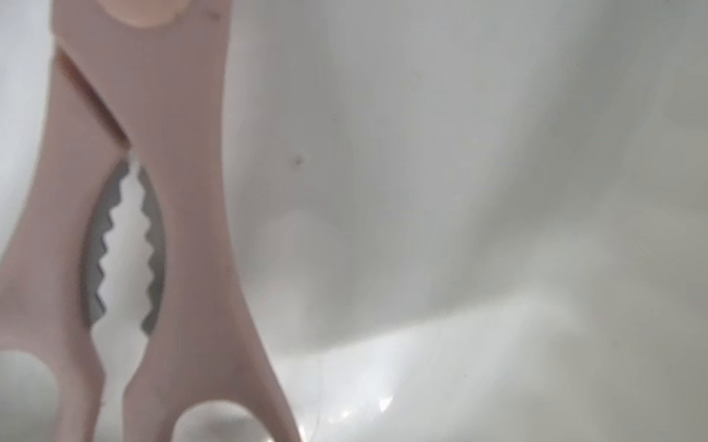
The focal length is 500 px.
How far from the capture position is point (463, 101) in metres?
0.112

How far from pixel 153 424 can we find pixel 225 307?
0.023m

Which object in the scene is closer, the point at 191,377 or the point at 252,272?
the point at 191,377

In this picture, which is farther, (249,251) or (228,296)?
(249,251)

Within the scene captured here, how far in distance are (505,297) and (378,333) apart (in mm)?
31

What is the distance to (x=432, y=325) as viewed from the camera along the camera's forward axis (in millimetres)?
125

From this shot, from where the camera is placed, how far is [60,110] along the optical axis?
0.073 m

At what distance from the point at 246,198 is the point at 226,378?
40mm

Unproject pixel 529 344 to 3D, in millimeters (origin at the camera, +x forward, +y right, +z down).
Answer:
(128, 41, 28)

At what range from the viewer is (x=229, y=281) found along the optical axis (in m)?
0.083

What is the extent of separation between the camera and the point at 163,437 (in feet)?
0.279

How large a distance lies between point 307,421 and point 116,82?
89mm

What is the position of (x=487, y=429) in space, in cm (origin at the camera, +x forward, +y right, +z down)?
(12.9, 3.2, 4.7)

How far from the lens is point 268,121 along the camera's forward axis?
0.108 metres

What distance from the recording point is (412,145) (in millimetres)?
113

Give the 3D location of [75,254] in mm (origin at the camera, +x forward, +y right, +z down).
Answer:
(78, -46, 5)

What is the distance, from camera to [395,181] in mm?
115

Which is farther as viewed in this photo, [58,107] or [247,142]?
[247,142]

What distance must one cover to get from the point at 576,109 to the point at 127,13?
0.309ft

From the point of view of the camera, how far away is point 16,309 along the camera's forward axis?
7.8 centimetres
